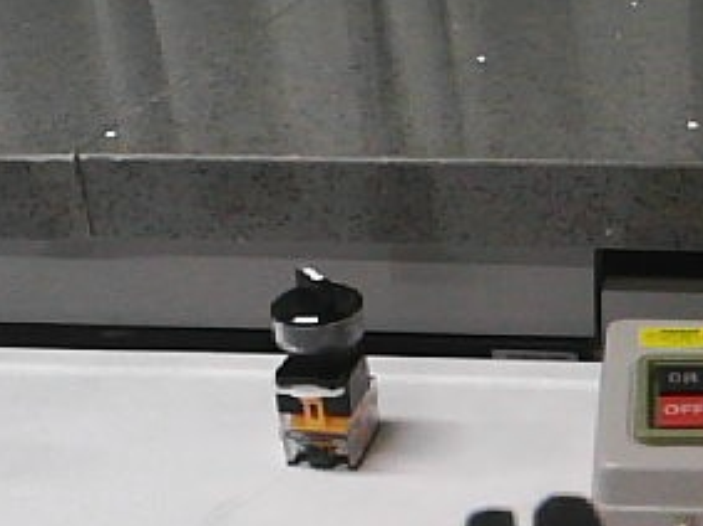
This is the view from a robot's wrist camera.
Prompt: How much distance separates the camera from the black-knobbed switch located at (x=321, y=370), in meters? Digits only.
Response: 0.458

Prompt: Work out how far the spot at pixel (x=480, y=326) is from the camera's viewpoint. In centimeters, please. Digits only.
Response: 54.7

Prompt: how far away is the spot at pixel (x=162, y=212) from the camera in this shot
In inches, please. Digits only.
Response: 21.4

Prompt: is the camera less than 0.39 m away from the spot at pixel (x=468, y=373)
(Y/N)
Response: N

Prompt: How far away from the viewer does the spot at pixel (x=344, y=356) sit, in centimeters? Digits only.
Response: 46.1

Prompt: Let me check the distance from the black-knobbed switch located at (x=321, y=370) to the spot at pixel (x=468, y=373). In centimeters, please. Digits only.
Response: 9.7

